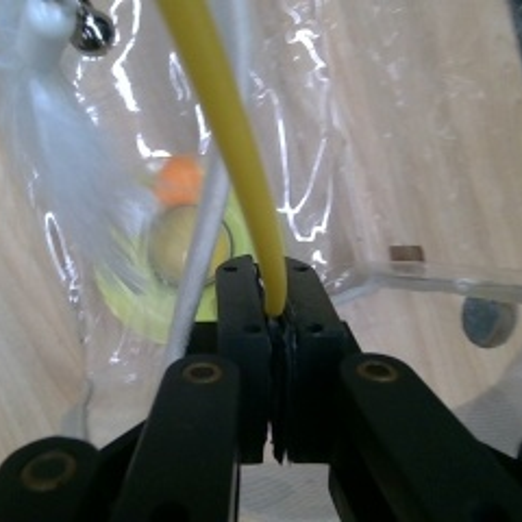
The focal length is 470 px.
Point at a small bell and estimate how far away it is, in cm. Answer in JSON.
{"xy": [94, 33], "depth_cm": 26.3}
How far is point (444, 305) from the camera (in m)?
0.335
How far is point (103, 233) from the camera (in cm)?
27.1
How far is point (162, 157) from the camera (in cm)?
27.6
